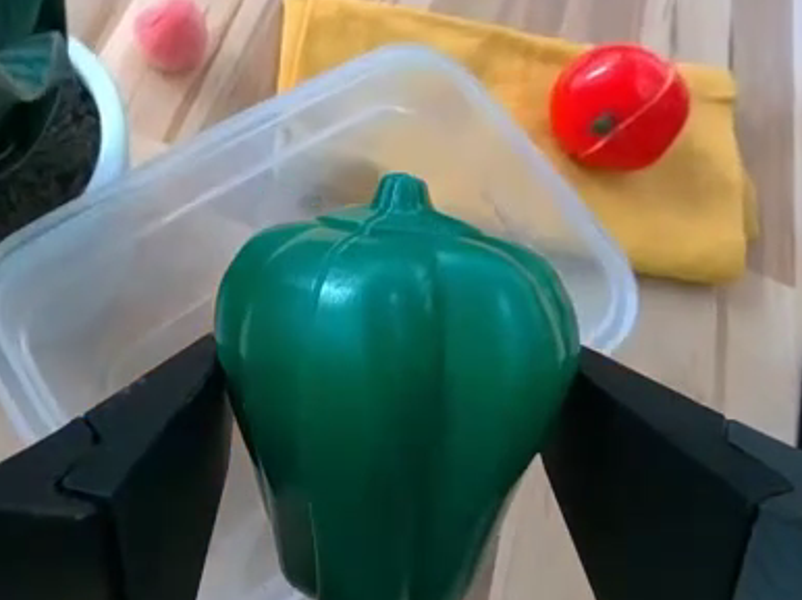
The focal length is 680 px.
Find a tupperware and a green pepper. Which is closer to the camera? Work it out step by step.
Tupperware: at (90, 300), depth ≈ 26.0 cm
Green pepper: at (395, 331), depth ≈ 7.3 cm
Depths: 7.3 < 26.0
Closer: green pepper
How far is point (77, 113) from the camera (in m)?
0.209
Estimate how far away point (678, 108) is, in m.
0.294
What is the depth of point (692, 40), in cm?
39.4
